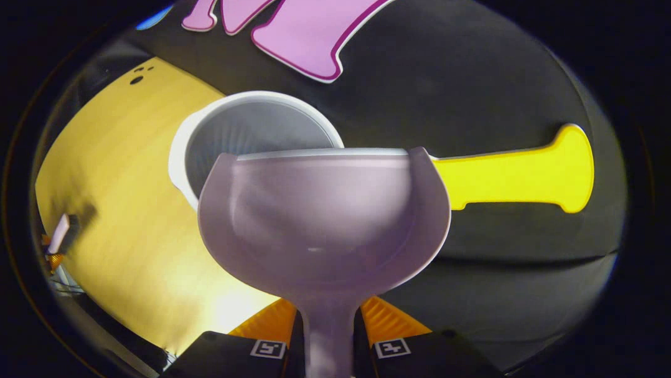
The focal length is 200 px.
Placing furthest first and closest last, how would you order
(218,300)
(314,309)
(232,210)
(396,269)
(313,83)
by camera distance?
(218,300) > (313,83) > (232,210) > (396,269) > (314,309)

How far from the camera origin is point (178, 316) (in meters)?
0.25

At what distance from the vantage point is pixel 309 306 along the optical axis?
0.10 meters

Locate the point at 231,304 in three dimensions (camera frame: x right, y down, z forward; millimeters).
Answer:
(-231, 286, 329)

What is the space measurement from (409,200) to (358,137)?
17.2 centimetres

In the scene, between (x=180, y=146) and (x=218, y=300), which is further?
(x=218, y=300)

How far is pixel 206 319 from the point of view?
281mm

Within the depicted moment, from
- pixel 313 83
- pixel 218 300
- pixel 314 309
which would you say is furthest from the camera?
pixel 218 300

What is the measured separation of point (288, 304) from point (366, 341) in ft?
0.19

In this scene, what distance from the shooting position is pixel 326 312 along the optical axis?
9.3 cm

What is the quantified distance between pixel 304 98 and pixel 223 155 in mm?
182

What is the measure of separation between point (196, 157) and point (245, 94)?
0.12m

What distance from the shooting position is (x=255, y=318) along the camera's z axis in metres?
0.08

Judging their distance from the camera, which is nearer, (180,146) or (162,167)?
(180,146)

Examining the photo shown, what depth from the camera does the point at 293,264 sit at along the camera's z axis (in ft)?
0.48

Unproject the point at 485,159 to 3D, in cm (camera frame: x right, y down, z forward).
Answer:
(18.5, -4.7, 19.4)

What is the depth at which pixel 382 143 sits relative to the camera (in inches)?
11.43

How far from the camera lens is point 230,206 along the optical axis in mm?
162

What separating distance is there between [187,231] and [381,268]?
1.332ft

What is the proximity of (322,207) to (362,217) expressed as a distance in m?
0.04

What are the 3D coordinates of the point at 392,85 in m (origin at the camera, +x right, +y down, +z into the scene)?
(0.065, -0.136, 0.193)

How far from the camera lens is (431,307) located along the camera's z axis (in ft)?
1.50

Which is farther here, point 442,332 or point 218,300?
point 218,300
